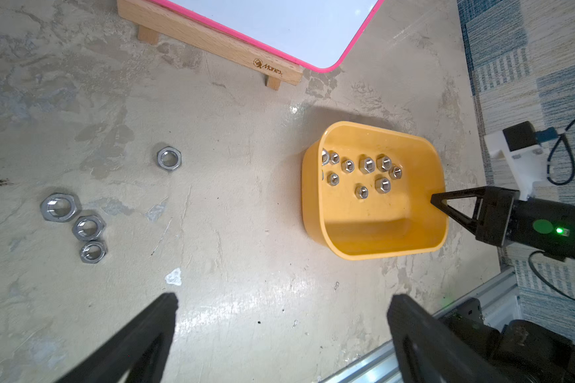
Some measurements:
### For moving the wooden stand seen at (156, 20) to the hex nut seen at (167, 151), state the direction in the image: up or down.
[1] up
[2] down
2

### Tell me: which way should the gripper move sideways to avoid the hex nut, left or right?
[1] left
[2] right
2

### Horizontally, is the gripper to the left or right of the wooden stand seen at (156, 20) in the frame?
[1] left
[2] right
2

